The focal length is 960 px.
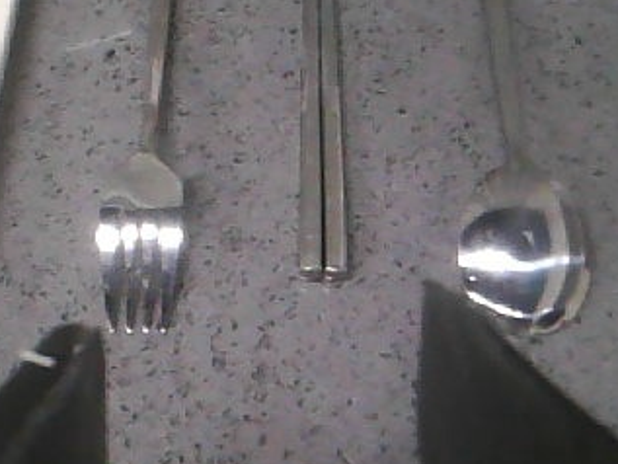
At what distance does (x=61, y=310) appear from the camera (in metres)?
0.270

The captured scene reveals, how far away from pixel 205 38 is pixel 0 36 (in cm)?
6.7

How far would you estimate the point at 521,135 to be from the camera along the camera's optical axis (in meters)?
0.301

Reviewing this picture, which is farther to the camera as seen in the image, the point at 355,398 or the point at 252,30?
the point at 252,30

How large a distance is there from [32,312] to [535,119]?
0.164 m

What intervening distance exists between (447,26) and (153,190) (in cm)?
11.6

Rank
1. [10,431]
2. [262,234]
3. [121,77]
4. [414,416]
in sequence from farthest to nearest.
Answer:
[121,77]
[262,234]
[414,416]
[10,431]

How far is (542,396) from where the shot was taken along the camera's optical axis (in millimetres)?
94

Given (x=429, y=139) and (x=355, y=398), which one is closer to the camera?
(x=355, y=398)

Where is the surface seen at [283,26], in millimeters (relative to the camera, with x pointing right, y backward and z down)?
(-8, -322, -70)

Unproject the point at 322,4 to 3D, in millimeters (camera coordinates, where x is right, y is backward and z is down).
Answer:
(5, -324, -78)

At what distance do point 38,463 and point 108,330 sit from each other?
184 millimetres

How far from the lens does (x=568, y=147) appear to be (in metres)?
0.301

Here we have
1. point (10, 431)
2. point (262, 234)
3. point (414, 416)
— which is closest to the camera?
point (10, 431)

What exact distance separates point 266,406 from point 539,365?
0.073m

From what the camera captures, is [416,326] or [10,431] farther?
[416,326]

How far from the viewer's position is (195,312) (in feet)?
0.888

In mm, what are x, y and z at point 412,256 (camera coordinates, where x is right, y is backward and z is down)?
(30, -281, 7)

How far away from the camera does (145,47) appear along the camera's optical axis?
31.7 centimetres

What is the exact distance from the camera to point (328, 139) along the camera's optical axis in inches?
11.73

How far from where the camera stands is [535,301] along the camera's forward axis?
0.275 m

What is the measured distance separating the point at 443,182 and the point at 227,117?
0.070 metres

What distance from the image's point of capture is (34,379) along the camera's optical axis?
9.7 cm
